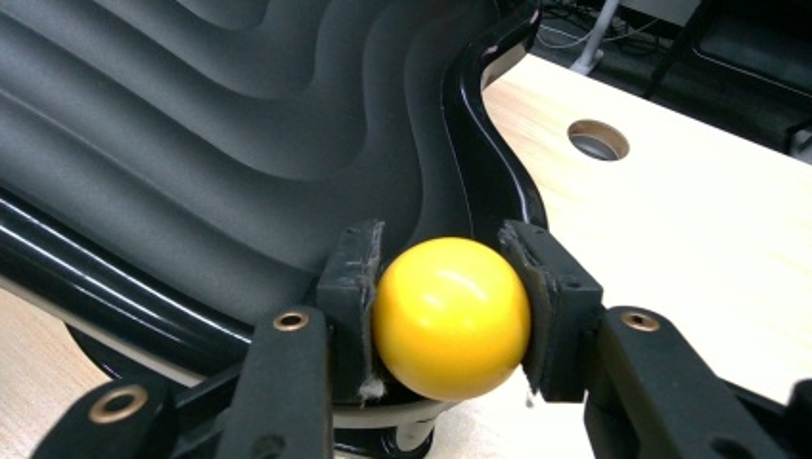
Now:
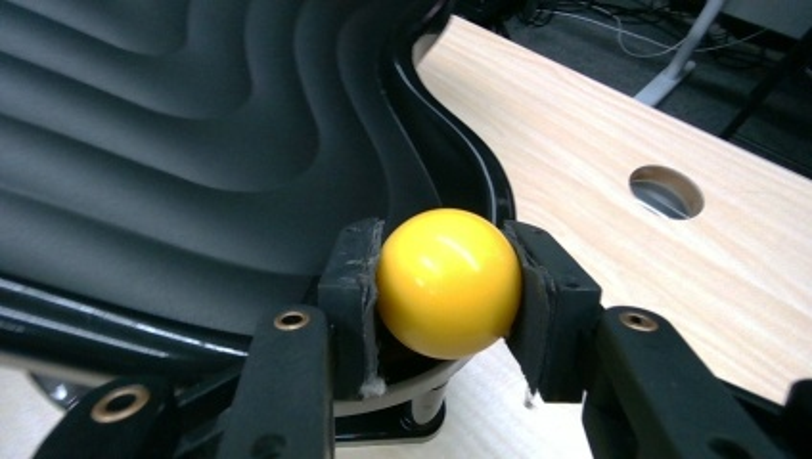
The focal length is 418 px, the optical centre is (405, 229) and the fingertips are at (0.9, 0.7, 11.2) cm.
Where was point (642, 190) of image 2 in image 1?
[578, 141]
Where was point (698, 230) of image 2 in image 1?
[628, 170]
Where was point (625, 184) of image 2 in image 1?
[564, 136]
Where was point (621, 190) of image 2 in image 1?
[561, 141]
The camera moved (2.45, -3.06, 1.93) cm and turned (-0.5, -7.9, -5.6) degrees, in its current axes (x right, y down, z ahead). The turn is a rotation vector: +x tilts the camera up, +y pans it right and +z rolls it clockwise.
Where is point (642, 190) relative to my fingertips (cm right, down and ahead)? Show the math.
Same point in image 1: (578, 141)
Lens distortion: small
Without the rotation = (578, 141) rotated by (0.5, 7.9, 5.6) degrees = (659, 152)
Shift in y = 152 − 190 = -38 px
Pixels from centre = 152 − 229 = -77 px
Depth = (focal length × move down − pixels from centre × move ahead) / shift = (418 × (-3.06) − (-77) × 1.93) / (-38) = (-1279.08 − (-148.61)) / (-38) = -1130.47 / (-38) = 29.7 cm
Right of the camera ≈ 17.0 cm
Down from the camera ≈ -2.8 cm
Offset = (right, down, depth) − fingertips = (17.0, -2.8, 29.7) − (0.9, 0.7, 11.2) = (16.1, -3.5, 18.5) cm
Between the fingers? no
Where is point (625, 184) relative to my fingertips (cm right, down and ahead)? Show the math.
Same point in image 1: (564, 136)
Lens distortion: small
Without the rotation = (564, 136) rotated by (0.5, 7.9, 5.6) degrees = (644, 146)
Shift in y = 146 − 184 = -38 px
Pixels from centre = 146 − 229 = -83 px
Depth = (focal length × move down − pixels from centre × move ahead) / shift = (418 × (-3.06) − (-83) × 1.93) / (-38) = (-1279.08 − (-160.19)) / (-38) = -1118.89 / (-38) = 29.4 cm
Right of the camera ≈ 15.6 cm
Down from the camera ≈ -3.2 cm
Offset = (right, down, depth) − fingertips = (15.6, -3.2, 29.4) − (0.9, 0.7, 11.2) = (14.7, -3.9, 18.2) cm
Between the fingers? no
